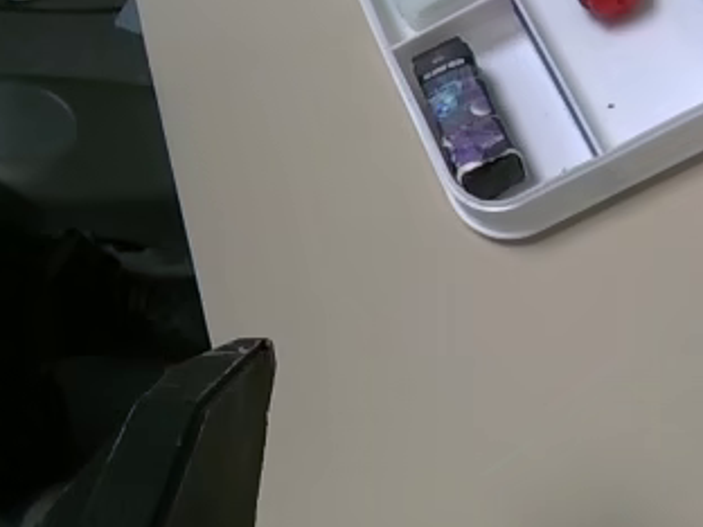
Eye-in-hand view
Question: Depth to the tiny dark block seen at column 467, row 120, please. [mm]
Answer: Approximately 228mm

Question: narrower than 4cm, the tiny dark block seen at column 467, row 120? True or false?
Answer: True

